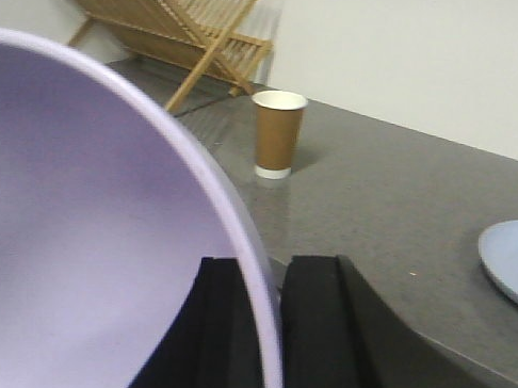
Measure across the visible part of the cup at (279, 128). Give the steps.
True size ≈ 15.1 cm
Opposite edges: (279, 91), (279, 178)
Size in pixels = 178 - 91 = 87 px
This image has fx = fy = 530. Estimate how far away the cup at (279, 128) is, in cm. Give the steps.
Distance = focal length * true size / size in pixels = 530 * 15.1 / 87 = 92.0 cm
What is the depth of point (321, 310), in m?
0.101
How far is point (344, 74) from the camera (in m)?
1.236
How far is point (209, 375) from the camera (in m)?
0.082
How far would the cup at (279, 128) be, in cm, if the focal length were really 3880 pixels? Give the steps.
Distance = focal length * true size / size in pixels = 3880 * 15.1 / 87 = 673.4 cm
